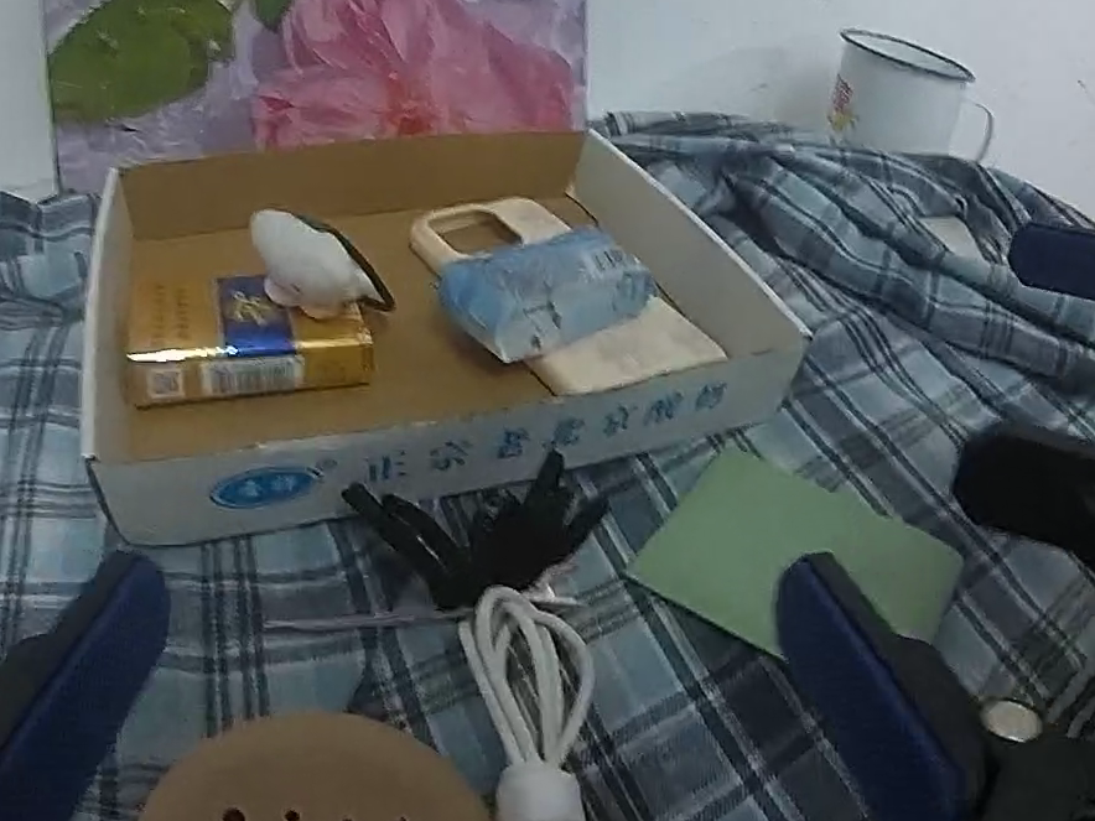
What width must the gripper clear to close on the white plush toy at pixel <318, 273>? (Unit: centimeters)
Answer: 2.8 centimeters
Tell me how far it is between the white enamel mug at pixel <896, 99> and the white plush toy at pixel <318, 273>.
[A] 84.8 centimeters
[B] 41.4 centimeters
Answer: B
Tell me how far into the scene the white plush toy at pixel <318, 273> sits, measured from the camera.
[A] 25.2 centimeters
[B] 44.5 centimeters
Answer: A
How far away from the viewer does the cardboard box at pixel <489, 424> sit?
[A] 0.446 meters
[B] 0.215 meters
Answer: B
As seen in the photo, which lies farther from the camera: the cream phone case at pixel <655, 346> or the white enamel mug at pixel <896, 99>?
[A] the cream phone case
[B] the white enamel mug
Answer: B
